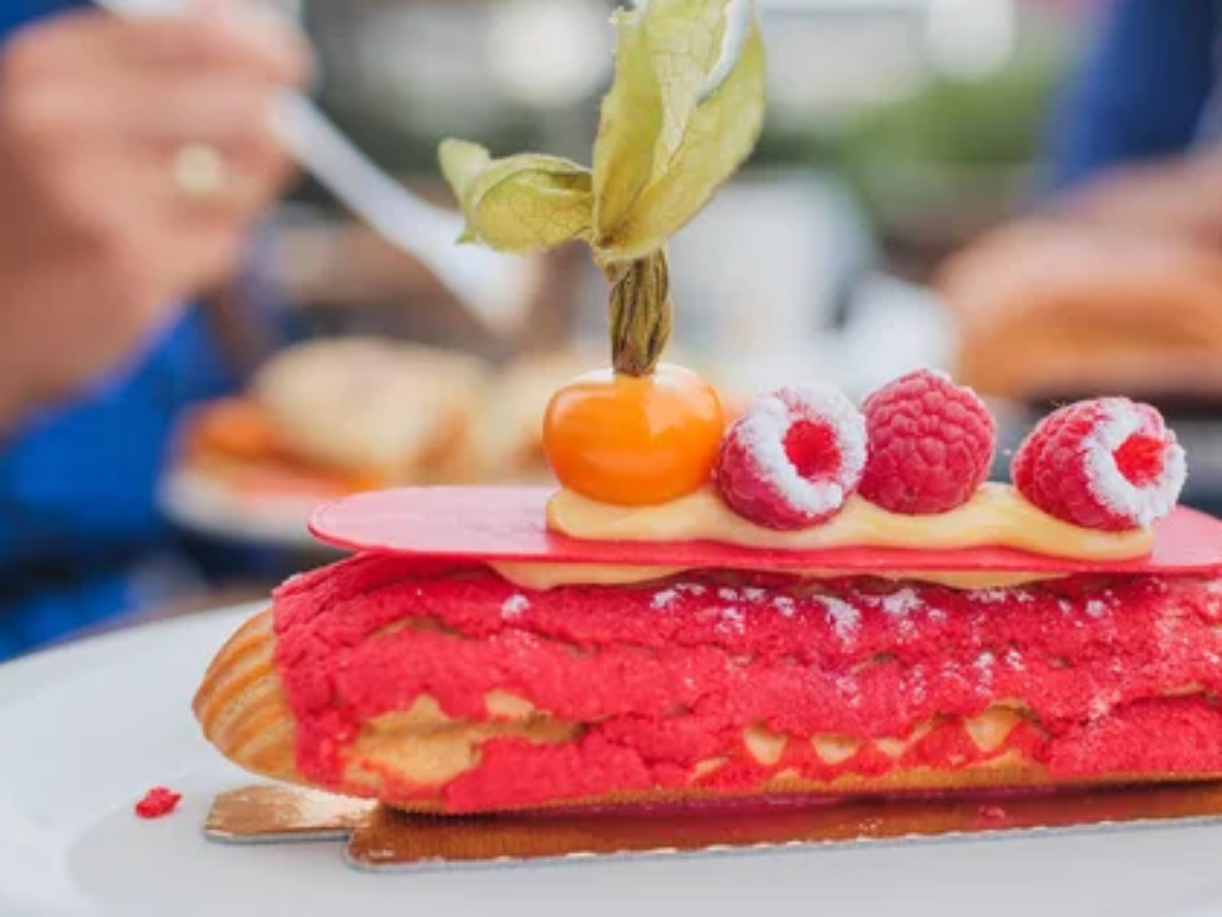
range to the pastry crust @ 735,741 - 34.8 cm
depth at the raspberry @ 1101,465 - 34.4 cm
the spot at 828,784 depth (from camera) - 35.0 cm
depth reading for the spot at 802,538 - 34.3 cm
the spot at 375,758 distance from lens - 34.1 cm
d(the pastry crust @ 735,741, the raspberry @ 1101,465) - 6.0 cm
